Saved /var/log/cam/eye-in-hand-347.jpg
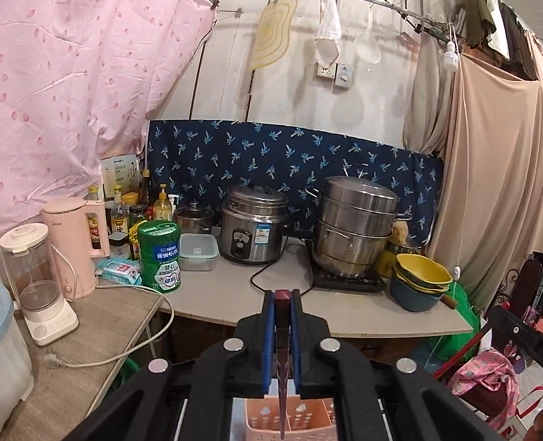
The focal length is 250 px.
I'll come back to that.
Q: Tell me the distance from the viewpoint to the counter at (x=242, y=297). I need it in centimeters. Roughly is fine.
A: 71 centimetres
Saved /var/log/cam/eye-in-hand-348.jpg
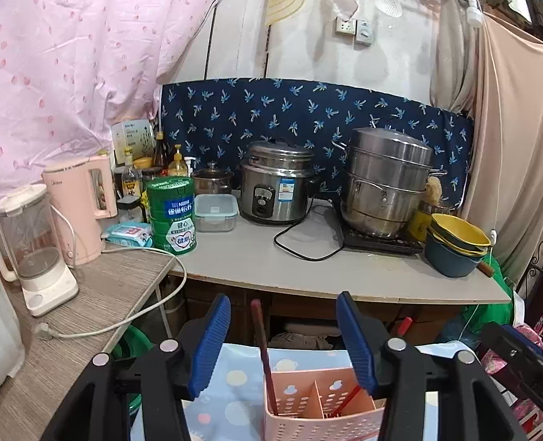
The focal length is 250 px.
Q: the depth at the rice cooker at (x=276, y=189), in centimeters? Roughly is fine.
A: 77 centimetres
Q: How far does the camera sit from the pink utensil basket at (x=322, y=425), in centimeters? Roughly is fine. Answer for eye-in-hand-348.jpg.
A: 19 centimetres
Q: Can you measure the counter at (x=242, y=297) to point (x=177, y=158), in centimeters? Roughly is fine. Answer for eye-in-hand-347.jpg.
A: 74 centimetres
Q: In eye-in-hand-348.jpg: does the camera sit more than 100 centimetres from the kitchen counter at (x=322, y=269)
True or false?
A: false
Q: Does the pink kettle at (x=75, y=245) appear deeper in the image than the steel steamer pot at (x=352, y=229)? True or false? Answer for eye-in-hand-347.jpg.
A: false
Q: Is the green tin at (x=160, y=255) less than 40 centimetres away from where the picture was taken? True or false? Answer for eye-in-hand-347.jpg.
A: false
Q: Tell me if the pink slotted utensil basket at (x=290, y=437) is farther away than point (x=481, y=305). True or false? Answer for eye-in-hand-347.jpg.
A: false
